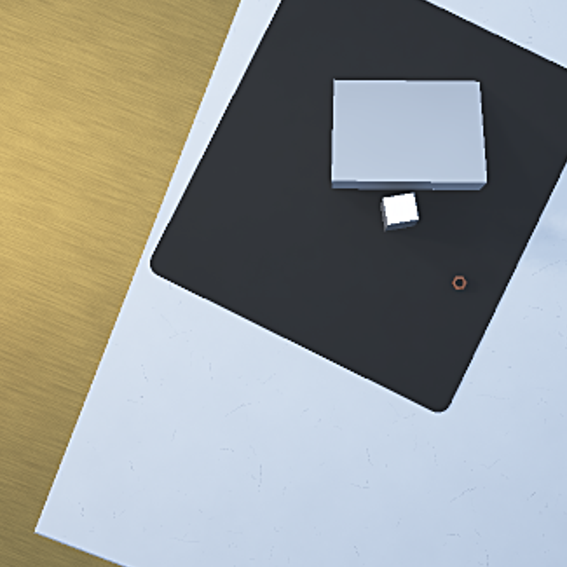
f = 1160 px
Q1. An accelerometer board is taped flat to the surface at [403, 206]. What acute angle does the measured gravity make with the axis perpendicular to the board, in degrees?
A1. 0 deg

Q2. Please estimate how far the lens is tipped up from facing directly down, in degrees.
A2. 4 deg

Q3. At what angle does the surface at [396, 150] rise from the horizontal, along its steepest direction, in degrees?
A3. 32 deg

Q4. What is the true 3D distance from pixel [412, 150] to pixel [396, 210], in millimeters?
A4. 73 millimetres

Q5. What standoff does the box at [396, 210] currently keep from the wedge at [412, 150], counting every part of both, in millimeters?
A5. 12 millimetres

